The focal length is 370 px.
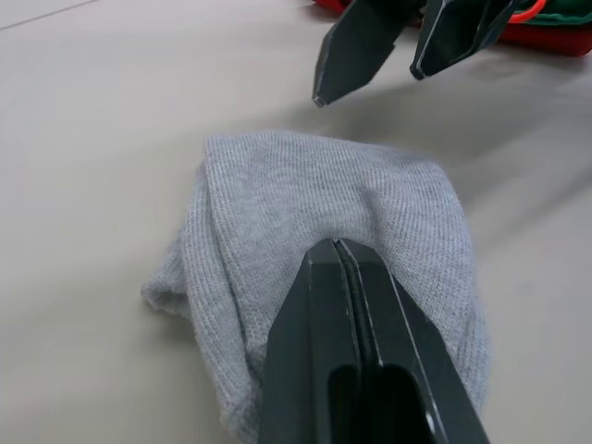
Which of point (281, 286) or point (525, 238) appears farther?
point (525, 238)

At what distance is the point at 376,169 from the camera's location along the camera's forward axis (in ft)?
0.387

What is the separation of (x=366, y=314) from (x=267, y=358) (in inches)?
0.73

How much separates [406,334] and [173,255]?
6.3cm

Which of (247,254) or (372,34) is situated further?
(372,34)

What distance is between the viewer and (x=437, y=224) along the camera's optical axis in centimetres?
10.3

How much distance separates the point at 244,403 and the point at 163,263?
45 millimetres

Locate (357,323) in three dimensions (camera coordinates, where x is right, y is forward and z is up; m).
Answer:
(0.011, 0.062, -0.018)

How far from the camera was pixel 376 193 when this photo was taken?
0.362ft

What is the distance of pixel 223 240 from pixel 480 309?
0.227 feet

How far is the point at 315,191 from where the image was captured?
113mm

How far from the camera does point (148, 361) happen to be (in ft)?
0.284

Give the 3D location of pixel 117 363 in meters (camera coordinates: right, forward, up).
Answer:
(-0.043, 0.087, -0.034)

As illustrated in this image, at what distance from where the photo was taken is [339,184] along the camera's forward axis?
0.379 feet

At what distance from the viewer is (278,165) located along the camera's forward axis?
4.58 inches

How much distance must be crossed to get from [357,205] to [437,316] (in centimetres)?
4.0

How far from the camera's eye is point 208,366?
0.073 metres

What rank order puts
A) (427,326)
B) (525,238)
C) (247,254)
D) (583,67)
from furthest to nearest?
(583,67)
(525,238)
(247,254)
(427,326)

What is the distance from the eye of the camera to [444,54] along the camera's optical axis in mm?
120

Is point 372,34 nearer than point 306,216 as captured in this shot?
No

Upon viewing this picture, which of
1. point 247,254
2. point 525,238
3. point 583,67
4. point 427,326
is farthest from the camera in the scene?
point 583,67

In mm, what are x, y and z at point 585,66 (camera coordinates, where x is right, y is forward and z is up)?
(195, 239, 104)

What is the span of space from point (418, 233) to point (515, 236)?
2.00 inches
